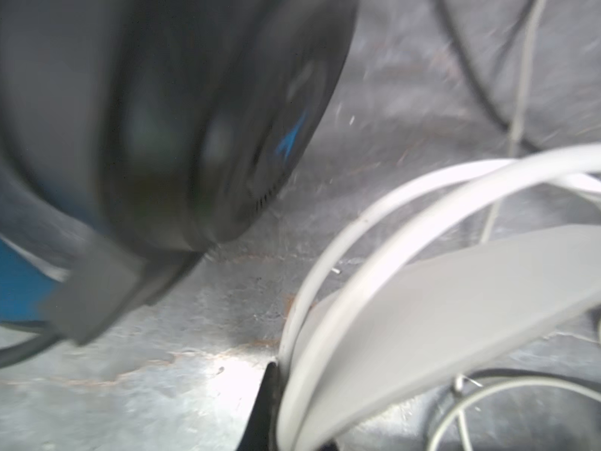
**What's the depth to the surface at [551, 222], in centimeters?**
Roughly 14.0 cm.

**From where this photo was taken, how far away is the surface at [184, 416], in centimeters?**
Roughly 12.5 cm.

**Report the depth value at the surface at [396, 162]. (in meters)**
Roughly 0.133 m.

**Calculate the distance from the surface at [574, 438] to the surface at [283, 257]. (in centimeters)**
Roughly 18.3 cm.

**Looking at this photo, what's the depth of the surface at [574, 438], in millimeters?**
Roughly 142 mm.

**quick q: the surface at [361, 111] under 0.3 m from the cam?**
Yes.

